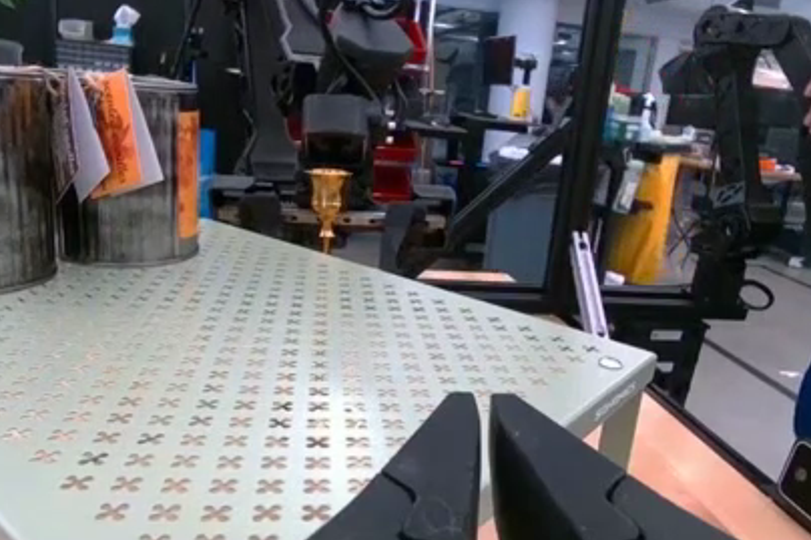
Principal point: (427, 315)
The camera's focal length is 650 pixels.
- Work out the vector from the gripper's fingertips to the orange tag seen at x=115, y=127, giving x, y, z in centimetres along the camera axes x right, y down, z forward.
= (-15.1, -10.4, 18.2)
